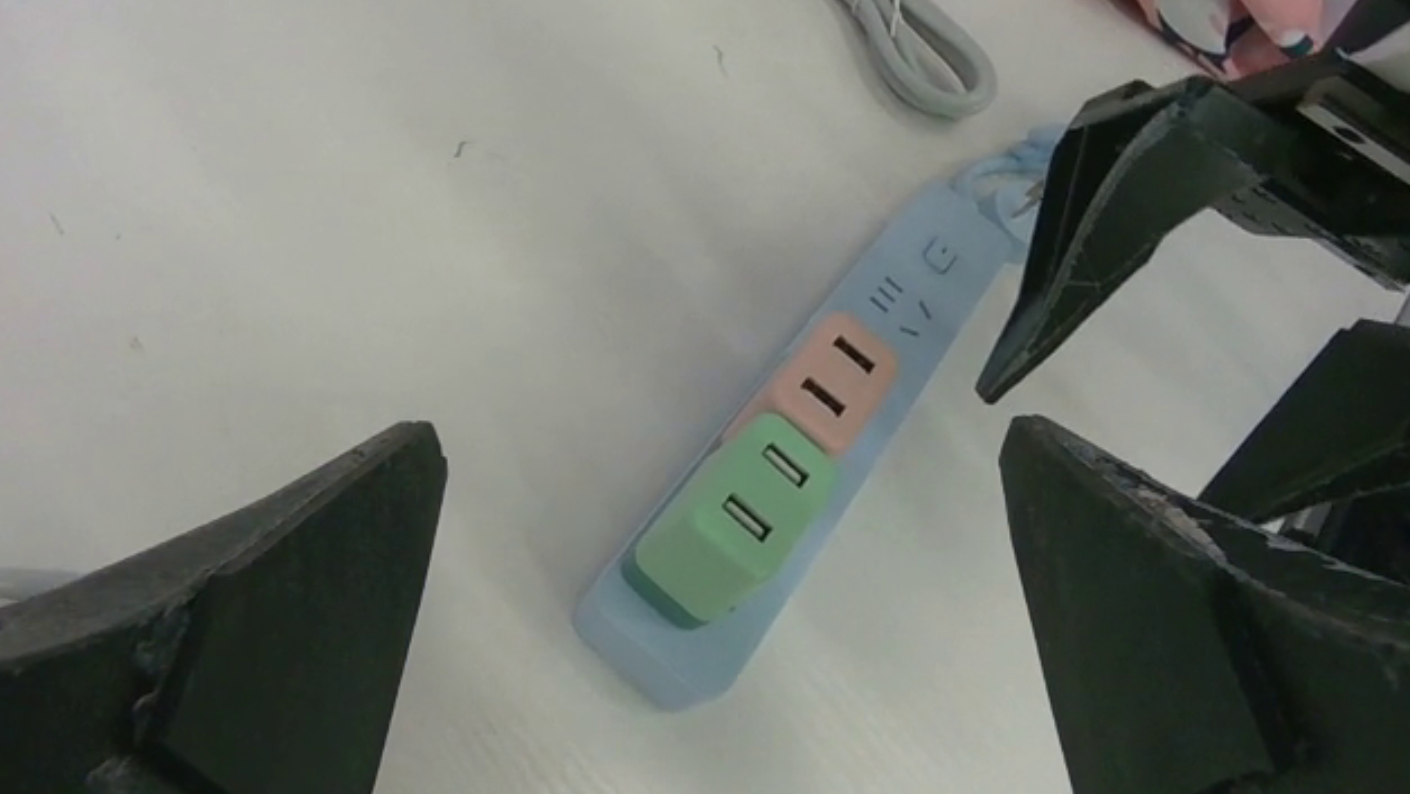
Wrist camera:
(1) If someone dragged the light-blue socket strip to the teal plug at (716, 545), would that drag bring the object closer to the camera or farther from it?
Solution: closer
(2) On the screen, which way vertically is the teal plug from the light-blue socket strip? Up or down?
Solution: down
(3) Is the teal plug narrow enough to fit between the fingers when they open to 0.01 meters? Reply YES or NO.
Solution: NO.
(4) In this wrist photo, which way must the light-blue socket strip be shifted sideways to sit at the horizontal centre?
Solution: left
